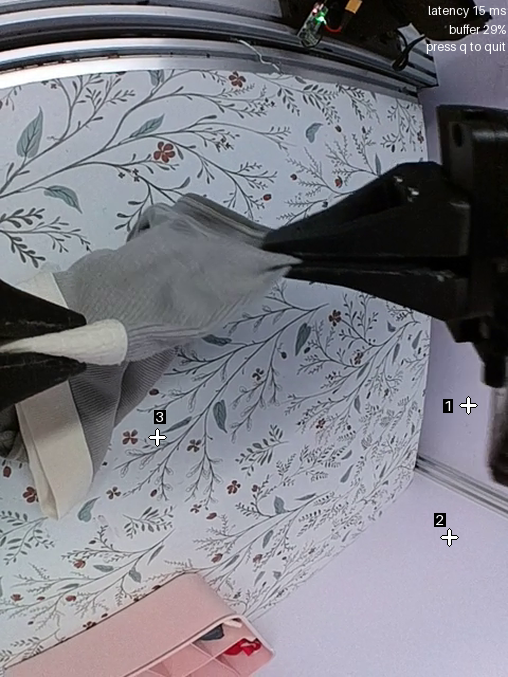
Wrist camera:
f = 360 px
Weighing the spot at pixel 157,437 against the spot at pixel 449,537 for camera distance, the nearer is the spot at pixel 157,437.
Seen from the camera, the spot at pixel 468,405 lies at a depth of 584 millimeters.
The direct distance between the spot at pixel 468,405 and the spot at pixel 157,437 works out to 565 millimeters.
